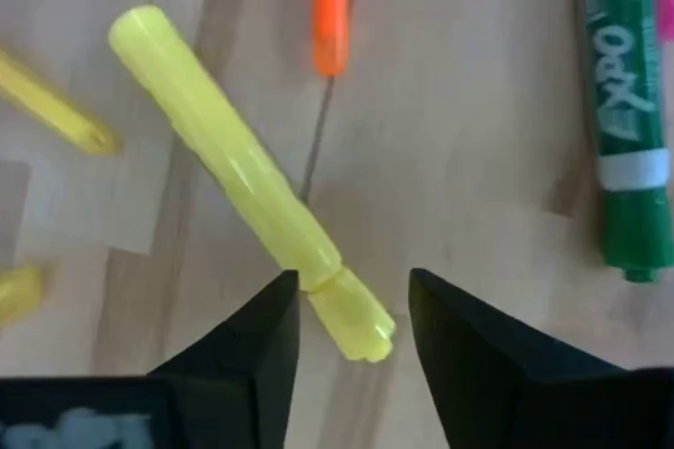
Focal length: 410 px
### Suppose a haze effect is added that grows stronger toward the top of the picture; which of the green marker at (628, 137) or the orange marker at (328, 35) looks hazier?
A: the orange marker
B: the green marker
A

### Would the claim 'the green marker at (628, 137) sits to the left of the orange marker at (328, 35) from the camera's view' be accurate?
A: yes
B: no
B

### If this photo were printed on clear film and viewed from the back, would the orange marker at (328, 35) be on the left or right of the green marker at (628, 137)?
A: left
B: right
B

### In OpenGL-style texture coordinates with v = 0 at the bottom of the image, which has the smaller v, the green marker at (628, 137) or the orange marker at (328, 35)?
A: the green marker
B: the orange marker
A

